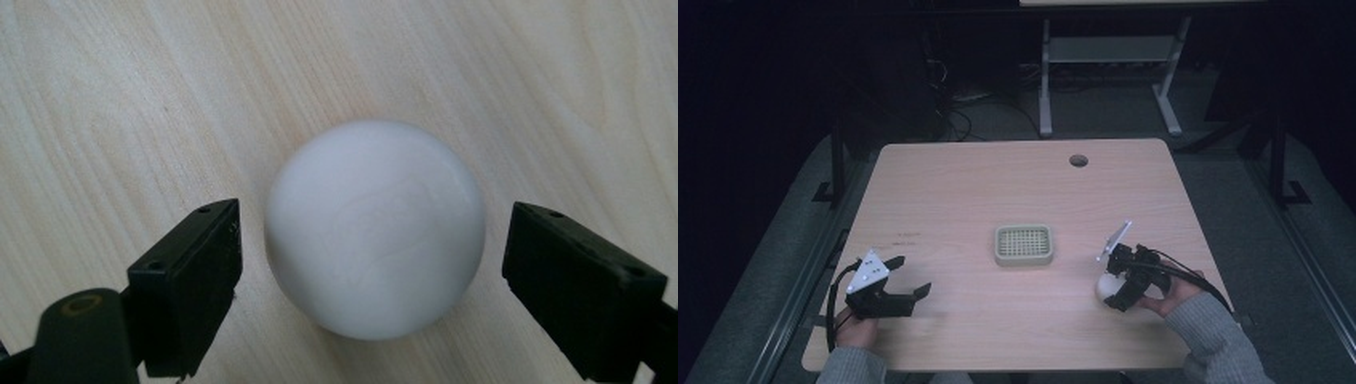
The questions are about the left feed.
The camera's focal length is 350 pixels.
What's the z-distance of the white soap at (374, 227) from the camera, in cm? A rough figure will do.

10 centimeters

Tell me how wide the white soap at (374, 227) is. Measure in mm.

63 millimeters

